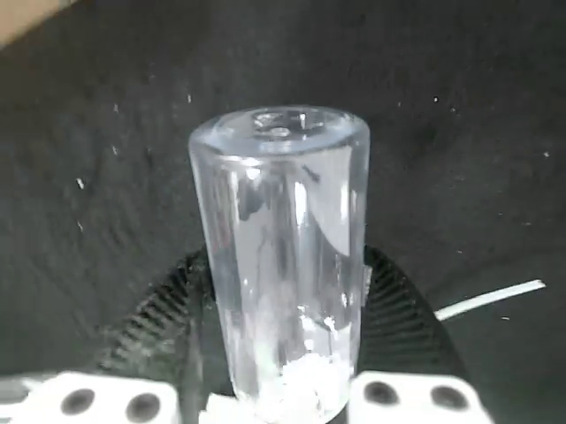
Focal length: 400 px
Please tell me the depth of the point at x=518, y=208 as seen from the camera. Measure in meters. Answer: It's roughly 0.156 meters from the lens.
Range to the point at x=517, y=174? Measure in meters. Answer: Looks like 0.150 meters.
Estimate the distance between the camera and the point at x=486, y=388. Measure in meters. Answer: It's 0.207 meters away.
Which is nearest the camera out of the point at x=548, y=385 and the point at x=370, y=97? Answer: The point at x=370, y=97 is closer.
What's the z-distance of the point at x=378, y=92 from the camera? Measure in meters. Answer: It's about 0.138 meters away.
